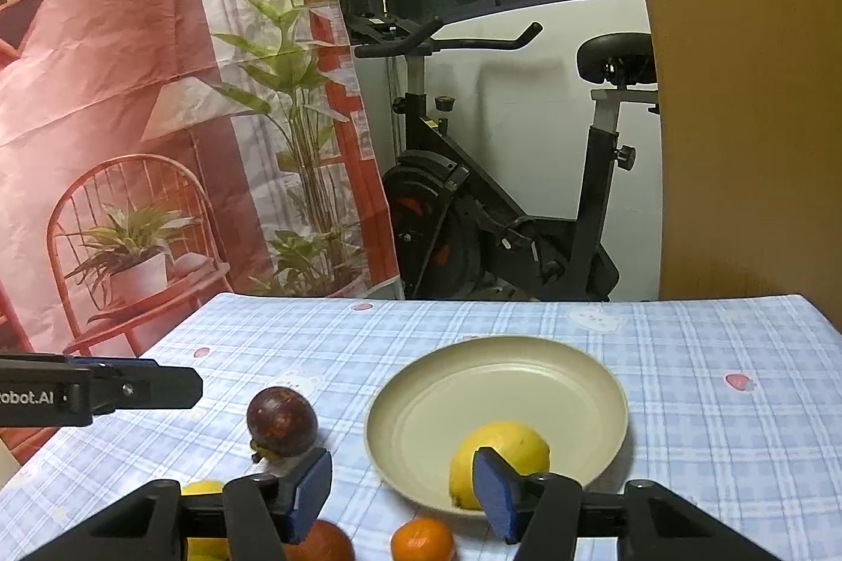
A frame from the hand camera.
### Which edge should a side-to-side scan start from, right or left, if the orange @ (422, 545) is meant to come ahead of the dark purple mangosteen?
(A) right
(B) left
A

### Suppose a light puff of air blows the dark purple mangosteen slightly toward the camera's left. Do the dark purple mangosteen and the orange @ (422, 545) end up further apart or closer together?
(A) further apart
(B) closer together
A

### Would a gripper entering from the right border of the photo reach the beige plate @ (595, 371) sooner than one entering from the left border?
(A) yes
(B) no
A

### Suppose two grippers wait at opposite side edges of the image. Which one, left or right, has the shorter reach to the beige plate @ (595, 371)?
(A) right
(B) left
A

